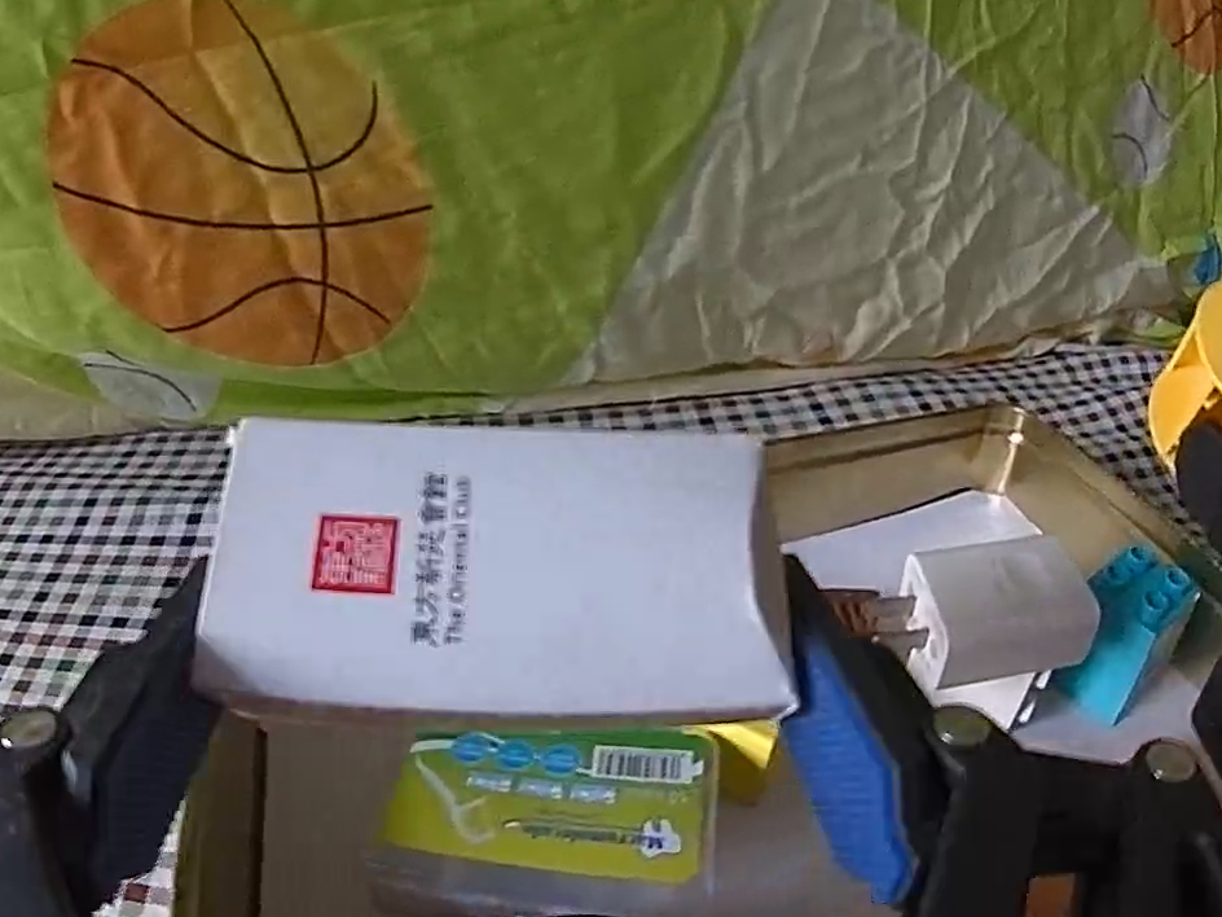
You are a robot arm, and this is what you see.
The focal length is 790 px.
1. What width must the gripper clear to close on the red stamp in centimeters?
1.1
